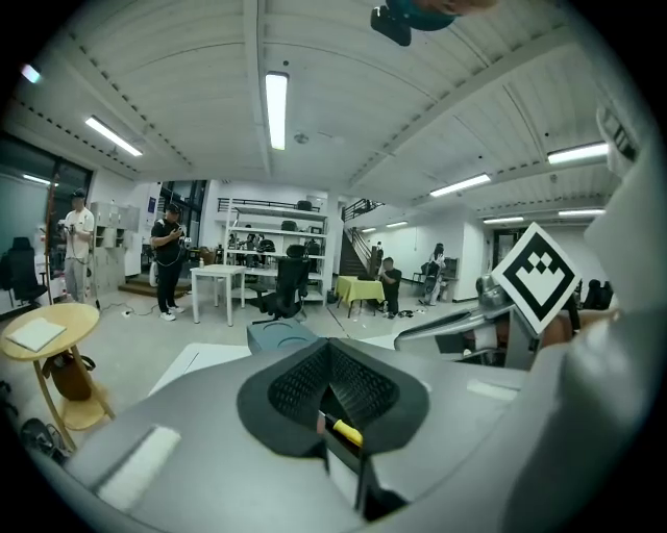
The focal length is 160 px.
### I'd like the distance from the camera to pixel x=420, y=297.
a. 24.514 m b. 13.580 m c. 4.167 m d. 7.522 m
c

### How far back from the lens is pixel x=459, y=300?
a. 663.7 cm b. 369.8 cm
b

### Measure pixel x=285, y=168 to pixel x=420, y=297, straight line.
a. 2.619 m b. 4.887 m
b

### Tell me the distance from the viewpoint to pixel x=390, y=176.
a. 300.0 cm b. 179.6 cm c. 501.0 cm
a

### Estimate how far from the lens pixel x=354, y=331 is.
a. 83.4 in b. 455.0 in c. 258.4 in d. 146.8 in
a

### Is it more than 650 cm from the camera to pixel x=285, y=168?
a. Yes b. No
b

